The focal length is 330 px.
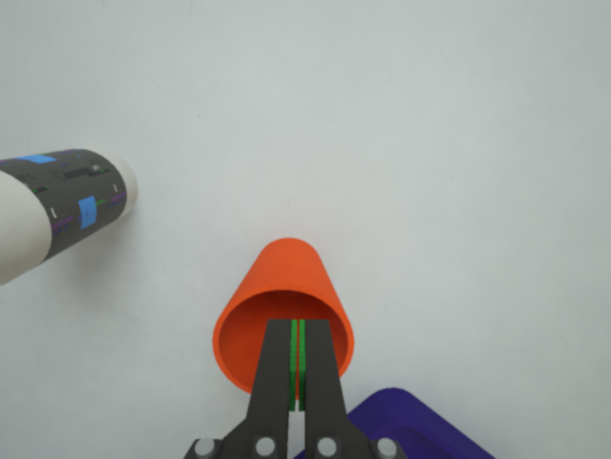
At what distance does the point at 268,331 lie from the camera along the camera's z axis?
0.13 m

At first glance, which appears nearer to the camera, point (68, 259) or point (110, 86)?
point (110, 86)

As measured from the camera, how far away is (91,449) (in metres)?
0.29

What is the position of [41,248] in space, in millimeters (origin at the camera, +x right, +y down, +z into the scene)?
(-111, 8, 138)

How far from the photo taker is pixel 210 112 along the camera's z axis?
0.662 feet

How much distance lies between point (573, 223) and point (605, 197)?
0.083ft

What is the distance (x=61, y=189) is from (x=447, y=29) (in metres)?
0.22

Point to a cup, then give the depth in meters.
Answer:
(253, 313), 0.207 meters

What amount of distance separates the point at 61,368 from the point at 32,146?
0.576 feet

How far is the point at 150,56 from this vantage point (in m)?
0.19

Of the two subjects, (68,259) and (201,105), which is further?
(68,259)

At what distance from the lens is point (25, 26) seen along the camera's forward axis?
18.5 cm

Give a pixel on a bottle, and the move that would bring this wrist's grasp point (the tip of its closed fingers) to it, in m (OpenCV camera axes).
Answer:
[58,203], offset (-0.107, -0.057, 0.007)

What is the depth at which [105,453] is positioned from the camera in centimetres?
29.7

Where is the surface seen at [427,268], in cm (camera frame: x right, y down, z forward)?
(8.9, 2.8, 24.0)

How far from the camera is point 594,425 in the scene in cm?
29.5

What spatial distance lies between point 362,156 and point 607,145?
0.522 ft

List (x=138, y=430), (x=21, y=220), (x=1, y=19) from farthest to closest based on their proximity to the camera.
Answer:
(x=138, y=430) > (x=1, y=19) > (x=21, y=220)

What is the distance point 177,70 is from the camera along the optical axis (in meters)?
0.19
